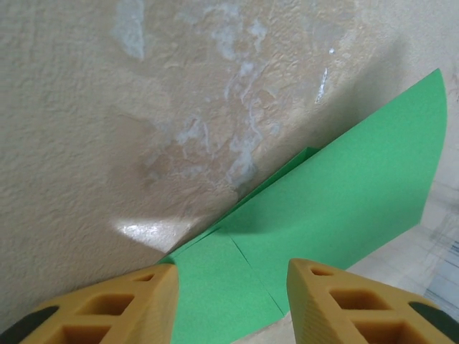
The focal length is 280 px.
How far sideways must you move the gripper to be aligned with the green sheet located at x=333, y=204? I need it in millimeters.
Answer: Right by 47 millimeters.
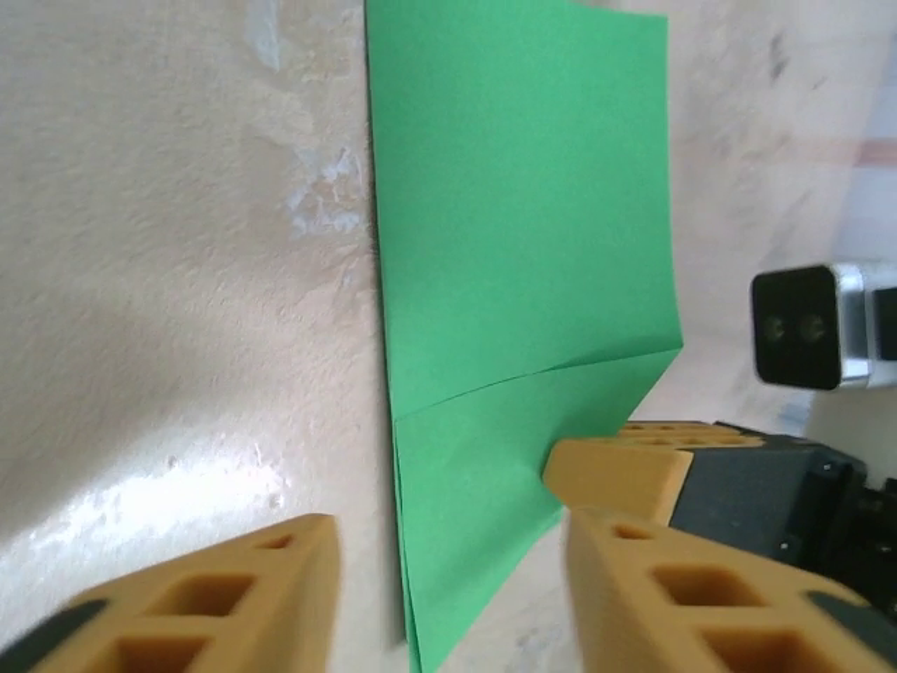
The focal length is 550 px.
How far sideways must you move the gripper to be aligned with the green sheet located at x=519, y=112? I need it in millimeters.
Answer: Right by 20 millimeters.
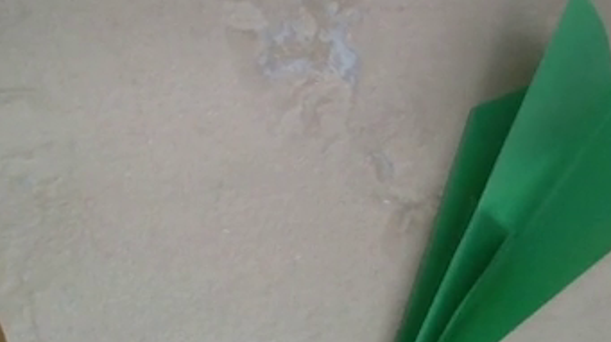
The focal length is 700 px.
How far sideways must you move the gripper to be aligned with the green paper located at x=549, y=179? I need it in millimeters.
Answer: Right by 94 millimeters.
